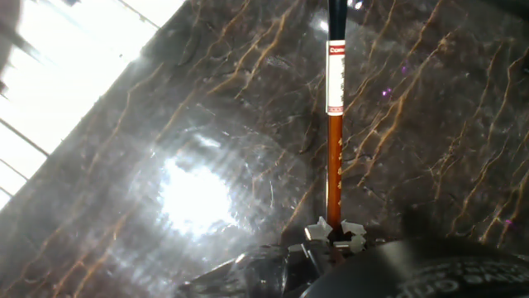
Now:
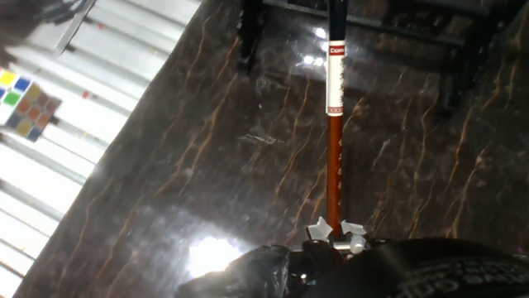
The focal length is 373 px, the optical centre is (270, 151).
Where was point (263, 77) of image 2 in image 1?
out of view
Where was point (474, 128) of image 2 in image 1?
out of view
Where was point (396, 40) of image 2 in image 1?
out of view
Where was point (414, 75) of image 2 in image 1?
[507, 20]
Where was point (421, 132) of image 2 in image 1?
[505, 82]
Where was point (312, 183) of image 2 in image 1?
[381, 114]
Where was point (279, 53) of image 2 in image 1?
out of view
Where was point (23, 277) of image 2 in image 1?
[49, 158]
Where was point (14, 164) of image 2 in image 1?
[48, 29]
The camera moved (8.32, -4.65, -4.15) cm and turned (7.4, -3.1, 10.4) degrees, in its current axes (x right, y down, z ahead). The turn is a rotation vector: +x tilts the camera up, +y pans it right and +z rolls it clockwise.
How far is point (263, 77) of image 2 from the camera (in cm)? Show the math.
Match in image 1: out of view, so can't triangulate
Depth by eye: about 46.3 cm
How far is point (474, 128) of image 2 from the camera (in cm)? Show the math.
Match in image 1: out of view, so can't triangulate
Depth by eye: about 43.7 cm
